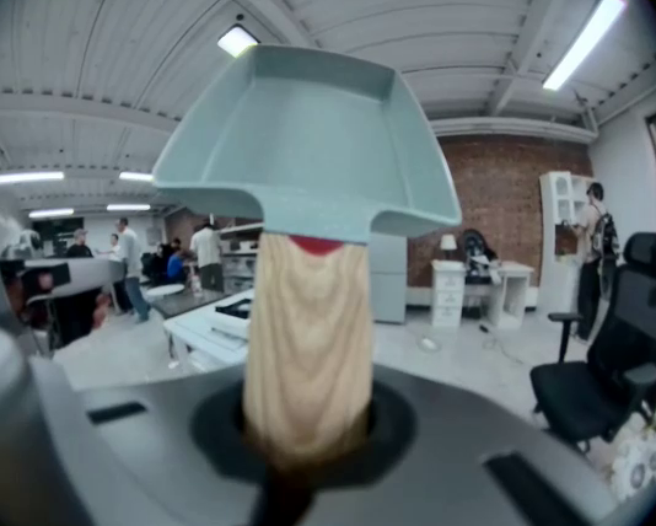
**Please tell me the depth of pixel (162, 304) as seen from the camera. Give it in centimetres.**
It's 134.7 cm away.

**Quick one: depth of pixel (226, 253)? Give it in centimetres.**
Somewhere near 317.9 cm.

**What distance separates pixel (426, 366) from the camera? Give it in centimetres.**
About 142.2 cm.

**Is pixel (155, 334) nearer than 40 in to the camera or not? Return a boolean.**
False

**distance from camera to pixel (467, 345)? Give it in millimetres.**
1588 mm from the camera.

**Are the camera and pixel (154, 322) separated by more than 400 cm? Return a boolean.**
False

